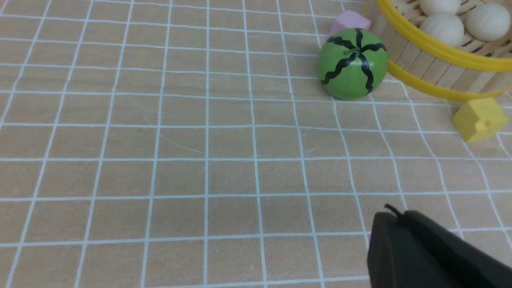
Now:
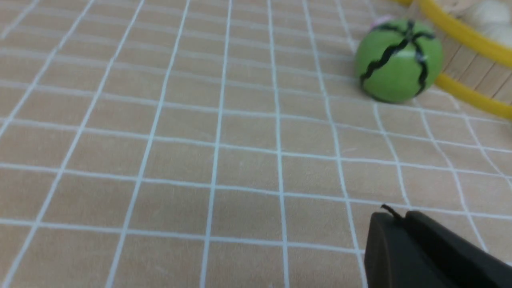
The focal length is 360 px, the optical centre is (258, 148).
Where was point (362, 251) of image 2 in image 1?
[318, 234]
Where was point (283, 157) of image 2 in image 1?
[258, 163]
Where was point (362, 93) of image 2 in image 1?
[324, 93]
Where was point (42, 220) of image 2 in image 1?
[88, 239]
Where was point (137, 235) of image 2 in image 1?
[156, 242]
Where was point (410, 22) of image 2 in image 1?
[359, 35]
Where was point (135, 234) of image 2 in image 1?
[155, 241]
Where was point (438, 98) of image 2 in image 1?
[391, 86]
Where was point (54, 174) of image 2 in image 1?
[89, 201]
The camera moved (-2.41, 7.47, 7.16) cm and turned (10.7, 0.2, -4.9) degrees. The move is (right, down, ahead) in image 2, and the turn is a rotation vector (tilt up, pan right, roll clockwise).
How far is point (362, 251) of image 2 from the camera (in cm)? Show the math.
Same point in image 1: (318, 234)
Lens distortion: small
Without the rotation = (318, 234) rotated by (-10.7, -0.2, 4.9) degrees = (310, 314)
Shift in y = 314 - 251 = 63 px
Pixels from centre = 314 - 148 = 166 px
Depth = (focal length · move down - pixels from centre · move ahead) / shift = (360 · 7.47 - 166 · 7.16) / 63 = (2689.2 - 1188.56) / 63 = 1500.64 / 63 = 23.8 cm
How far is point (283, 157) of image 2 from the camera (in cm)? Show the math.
Same point in image 1: (258, 163)
Lens distortion: small
Without the rotation = (258, 163) rotated by (-10.7, -0.2, 4.9) degrees = (252, 231)
Shift in y = 231 - 157 = 74 px
Pixels from centre = 231 - 148 = 83 px
Depth = (focal length · move down - pixels from centre · move ahead) / shift = (360 · 7.47 - 83 · 7.16) / 74 = (2689.2 - 594.28) / 74 = 2094.92 / 74 = 28.3 cm
